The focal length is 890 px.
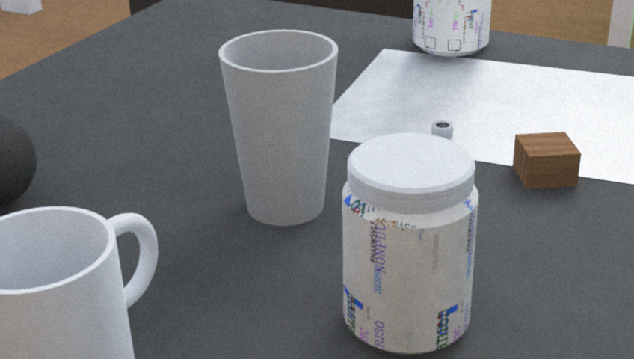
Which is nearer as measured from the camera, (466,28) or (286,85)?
(286,85)

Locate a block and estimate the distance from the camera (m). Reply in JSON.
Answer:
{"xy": [546, 160], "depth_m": 0.620}

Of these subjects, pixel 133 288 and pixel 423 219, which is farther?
pixel 133 288

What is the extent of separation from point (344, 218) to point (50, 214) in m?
0.153

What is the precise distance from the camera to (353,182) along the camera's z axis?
0.447 meters

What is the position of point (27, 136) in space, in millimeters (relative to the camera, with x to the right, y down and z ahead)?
(-200, -30, 615)

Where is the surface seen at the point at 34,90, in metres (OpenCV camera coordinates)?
(-0.258, -0.081, 0.812)

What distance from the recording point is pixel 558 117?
2.405 ft

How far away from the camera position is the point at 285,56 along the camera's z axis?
0.601 metres

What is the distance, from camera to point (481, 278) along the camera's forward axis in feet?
1.765

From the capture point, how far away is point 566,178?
62.8 cm

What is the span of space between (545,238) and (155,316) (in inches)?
9.90

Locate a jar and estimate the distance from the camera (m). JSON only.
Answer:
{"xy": [409, 241], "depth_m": 0.437}

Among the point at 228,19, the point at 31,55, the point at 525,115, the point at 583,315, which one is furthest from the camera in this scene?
the point at 31,55

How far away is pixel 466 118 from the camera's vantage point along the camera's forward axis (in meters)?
0.735

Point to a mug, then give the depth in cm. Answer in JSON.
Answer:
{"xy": [76, 301], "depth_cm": 41.3}

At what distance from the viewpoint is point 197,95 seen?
2.601 feet

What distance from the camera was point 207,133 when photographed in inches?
28.49

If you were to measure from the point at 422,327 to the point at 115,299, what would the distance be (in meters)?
0.157

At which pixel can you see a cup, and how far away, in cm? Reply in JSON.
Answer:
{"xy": [281, 120], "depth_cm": 55.0}

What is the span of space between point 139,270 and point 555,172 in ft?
0.984
